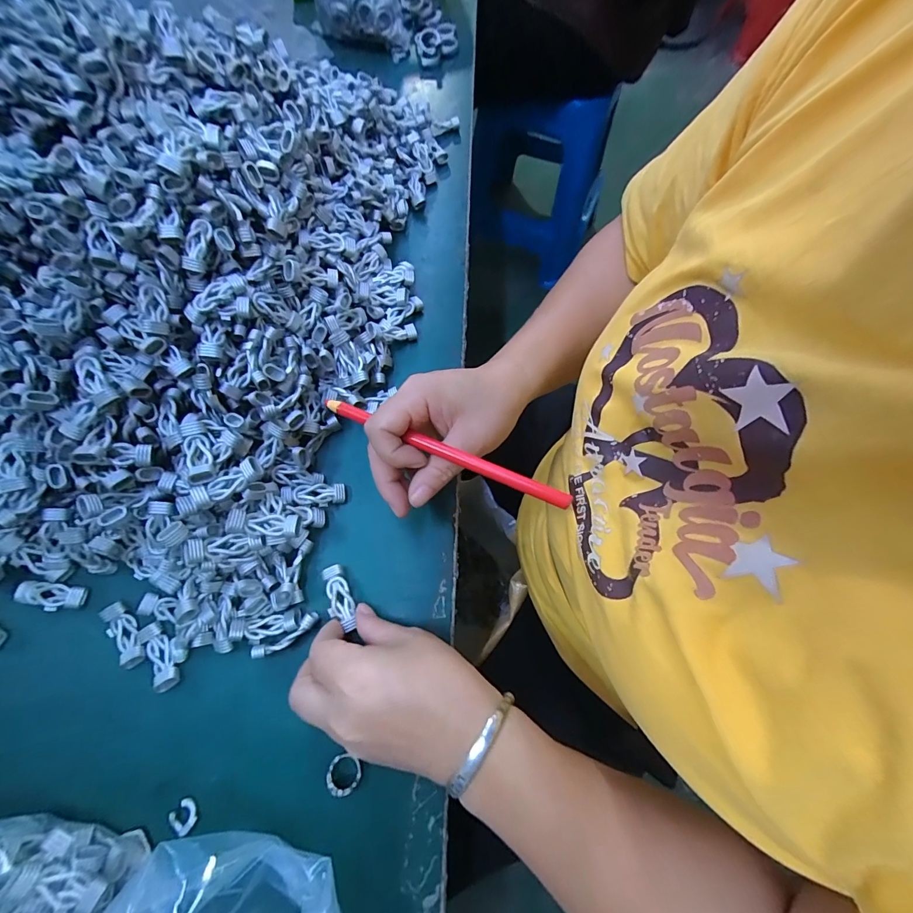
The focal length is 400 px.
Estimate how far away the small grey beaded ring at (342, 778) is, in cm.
24.4
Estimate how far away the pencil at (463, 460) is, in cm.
24.5
